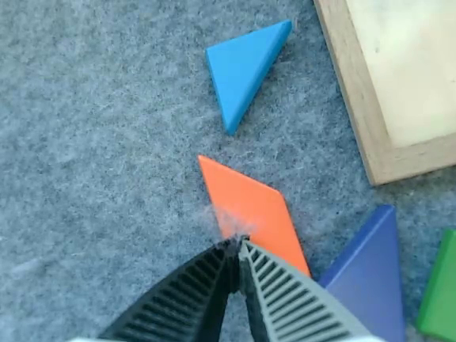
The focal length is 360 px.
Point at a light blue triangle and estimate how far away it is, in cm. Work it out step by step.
Pixel: (240, 62)
Edges: (207, 48), (263, 79)
Span in the image = √((263 − 207)² + (79 − 48)²) = 64 px
Actual span ≈ 2.4 cm
Depth = focal length × actual span ÷ span in the image = 360 × 2.4 ÷ 64 = 13.5 cm
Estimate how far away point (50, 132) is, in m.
0.154
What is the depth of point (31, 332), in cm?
14.7
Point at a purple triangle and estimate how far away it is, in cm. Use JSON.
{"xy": [362, 277], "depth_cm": 11.6}
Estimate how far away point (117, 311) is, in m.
0.143
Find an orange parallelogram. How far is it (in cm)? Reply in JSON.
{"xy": [248, 206], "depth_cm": 12.8}
